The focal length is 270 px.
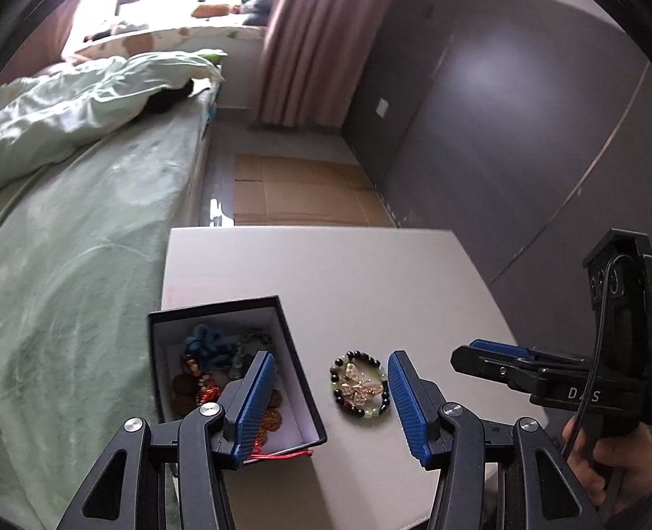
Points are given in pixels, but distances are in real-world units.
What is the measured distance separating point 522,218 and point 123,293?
2.812 feet

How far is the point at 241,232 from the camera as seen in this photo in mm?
315

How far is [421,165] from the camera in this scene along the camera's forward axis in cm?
100.1

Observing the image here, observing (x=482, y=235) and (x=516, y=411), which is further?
(x=482, y=235)

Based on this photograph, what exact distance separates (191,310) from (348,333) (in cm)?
15.5

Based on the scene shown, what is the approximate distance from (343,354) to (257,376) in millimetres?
170

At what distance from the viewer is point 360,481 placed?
17.2cm

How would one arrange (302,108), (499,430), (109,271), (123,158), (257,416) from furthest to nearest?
(302,108) > (123,158) > (109,271) > (257,416) > (499,430)

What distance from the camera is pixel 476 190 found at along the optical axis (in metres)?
0.76

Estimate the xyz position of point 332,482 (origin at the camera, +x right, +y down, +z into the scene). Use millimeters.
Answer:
(5, 175, 168)

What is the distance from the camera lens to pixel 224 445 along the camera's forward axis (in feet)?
0.20

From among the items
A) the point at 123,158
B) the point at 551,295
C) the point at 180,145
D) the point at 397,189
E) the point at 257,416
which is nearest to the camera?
the point at 257,416

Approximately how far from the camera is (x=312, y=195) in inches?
45.77

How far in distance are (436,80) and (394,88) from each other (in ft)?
1.01

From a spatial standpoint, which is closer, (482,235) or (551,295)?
(551,295)

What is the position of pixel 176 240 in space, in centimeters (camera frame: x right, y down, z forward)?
(-17.3, -3.1, 28.1)

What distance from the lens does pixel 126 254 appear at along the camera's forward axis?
250 millimetres

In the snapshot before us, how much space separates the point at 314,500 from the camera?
0.15 metres

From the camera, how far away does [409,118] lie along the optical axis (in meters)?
1.04

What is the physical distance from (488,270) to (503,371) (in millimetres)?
722

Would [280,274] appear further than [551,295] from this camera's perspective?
No

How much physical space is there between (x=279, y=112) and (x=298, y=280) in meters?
1.45

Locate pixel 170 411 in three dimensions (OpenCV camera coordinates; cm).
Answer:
(-11.0, 10.0, 14.7)
